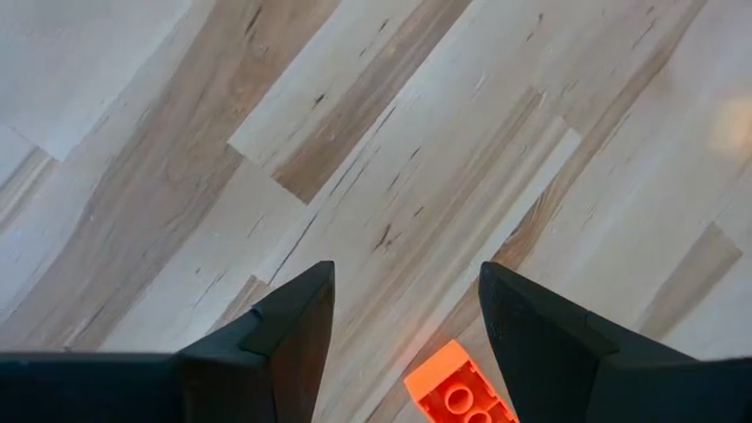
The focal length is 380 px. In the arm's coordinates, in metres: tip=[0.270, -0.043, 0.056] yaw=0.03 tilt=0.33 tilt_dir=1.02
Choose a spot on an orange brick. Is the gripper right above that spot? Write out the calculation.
Orange brick: at (461, 394)
Going straight down, the gripper lands at: (372, 244)
Error right in the picture ~ 0.038 m
Error up in the picture ~ -0.068 m
Picture right, in the arm's axes = (cos(yaw), sin(yaw)) = (cos(0.03), sin(0.03)) = (1.000, 0.030)
Picture up, in the arm's axes = (-sin(yaw), cos(yaw)) = (-0.030, 1.000)
Move = error right * picture right + error up * picture up = 0.038 * (1.000, 0.030) + (-0.068) * (-0.030, 1.000) = (0.040, -0.067) m
New position = tip + move = (0.270, -0.043) + (0.040, -0.067) = (0.310, -0.110) m
Length of the move = sqrt(0.040**2 + (-0.067)**2) = 0.078 m
Lined up (within 0.02 m)? 0.078 >= 0.02, so no
